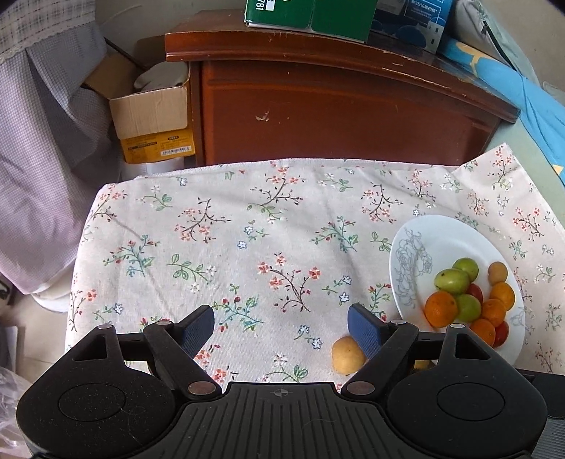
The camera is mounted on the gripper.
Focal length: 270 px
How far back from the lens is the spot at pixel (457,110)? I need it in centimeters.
About 29.1 cm.
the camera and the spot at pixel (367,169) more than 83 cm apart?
No.
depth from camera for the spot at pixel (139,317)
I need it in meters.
About 0.194 m.
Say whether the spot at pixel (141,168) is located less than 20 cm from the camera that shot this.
No.
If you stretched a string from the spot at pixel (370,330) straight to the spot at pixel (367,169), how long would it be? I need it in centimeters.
About 27.4 cm.
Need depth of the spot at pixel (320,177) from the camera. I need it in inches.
About 12.5 in.
